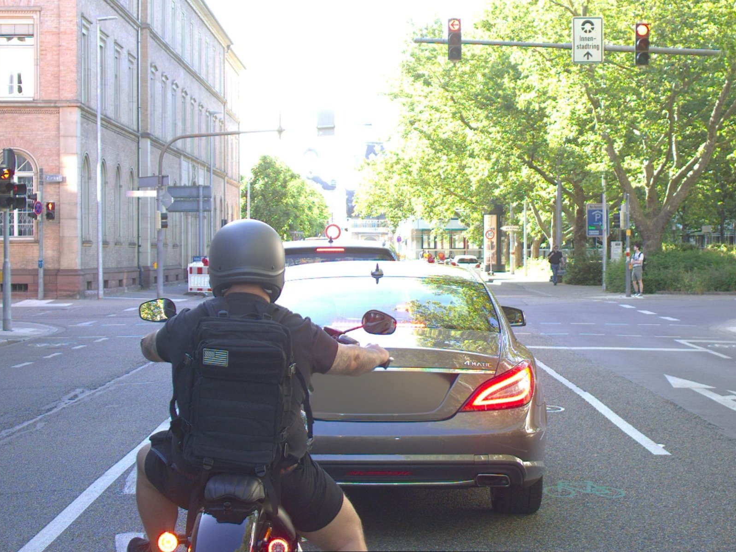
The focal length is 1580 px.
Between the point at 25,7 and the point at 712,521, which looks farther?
the point at 25,7

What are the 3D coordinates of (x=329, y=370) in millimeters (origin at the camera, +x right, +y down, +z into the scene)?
(-128, 311, 5192)

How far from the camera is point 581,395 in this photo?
16.4 metres

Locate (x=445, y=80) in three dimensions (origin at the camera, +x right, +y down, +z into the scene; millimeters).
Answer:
(3658, -9090, 73789)

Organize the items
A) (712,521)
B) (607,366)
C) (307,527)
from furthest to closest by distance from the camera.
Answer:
(607,366) > (712,521) > (307,527)

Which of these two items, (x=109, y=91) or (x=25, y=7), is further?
(x=109, y=91)

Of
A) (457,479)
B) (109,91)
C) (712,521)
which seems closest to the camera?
(457,479)

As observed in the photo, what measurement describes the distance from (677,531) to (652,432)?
458 cm

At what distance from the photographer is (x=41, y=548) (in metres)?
8.19

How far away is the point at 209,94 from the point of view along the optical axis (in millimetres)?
75189

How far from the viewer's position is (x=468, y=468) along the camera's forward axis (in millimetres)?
7916

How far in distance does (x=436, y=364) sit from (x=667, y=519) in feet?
6.41

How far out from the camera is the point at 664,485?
10.2 metres

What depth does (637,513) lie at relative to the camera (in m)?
9.19

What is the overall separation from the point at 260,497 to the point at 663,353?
19.6 meters

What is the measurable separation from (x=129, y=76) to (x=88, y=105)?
7.14 m

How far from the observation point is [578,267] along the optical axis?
241ft

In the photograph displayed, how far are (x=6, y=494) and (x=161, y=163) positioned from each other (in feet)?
169

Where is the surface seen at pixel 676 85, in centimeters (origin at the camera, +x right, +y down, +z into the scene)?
(984, -604, 5016)

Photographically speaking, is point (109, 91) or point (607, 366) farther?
point (109, 91)

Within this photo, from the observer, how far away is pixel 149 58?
59826mm

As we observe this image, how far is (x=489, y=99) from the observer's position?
2958 inches

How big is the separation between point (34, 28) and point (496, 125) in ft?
93.2
